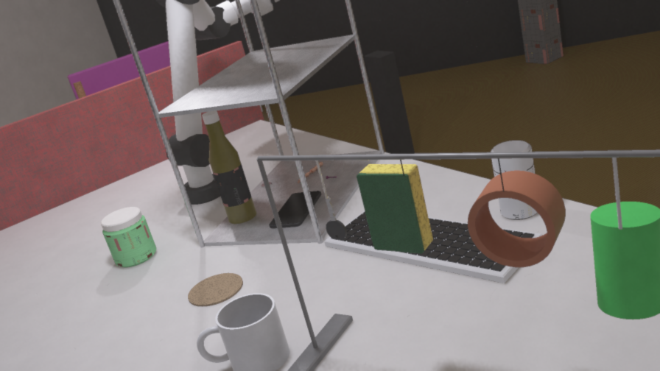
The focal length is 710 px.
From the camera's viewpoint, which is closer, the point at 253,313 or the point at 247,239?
the point at 253,313

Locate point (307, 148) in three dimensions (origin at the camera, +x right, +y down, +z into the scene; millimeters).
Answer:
(-57, -94, 1788)

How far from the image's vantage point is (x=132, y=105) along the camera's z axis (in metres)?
1.898

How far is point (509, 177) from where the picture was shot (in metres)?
0.751

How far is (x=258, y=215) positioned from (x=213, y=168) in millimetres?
138

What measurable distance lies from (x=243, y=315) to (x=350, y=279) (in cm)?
20.7

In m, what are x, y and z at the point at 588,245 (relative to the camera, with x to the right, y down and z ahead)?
(0.394, 0.091, 1.076)

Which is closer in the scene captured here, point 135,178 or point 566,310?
point 566,310

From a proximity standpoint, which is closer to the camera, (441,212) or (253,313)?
(253,313)

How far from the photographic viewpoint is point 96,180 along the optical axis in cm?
188.4

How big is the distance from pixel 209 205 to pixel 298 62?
0.404 m

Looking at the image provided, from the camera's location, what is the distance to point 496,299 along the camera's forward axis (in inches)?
39.60

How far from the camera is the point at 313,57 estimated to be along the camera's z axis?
4.634 feet

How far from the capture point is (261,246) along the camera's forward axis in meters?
1.339

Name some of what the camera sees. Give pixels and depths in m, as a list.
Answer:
- sponge (395, 207): 0.804 m
- jar (128, 237): 1.368 m
- mug (250, 340): 0.950 m

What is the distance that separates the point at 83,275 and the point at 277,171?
0.493m

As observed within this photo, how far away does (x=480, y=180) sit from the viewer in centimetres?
137.5

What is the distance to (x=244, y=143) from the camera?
1947 millimetres
